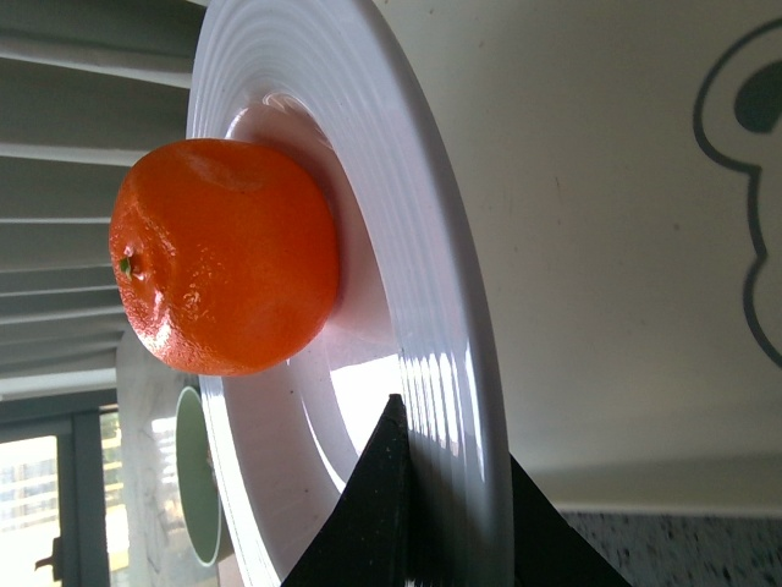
<question>Check whether the width of the orange is under 9 centimeters. Reply YES or NO.</question>
<answer>YES.</answer>
<question>how far away is the orange at (224, 251) from the plate at (408, 329)
In centimeters, please.</question>
<answer>6.9</answer>
<question>Check which of the orange and the plate is farther from the camera.</question>
<answer>orange</answer>
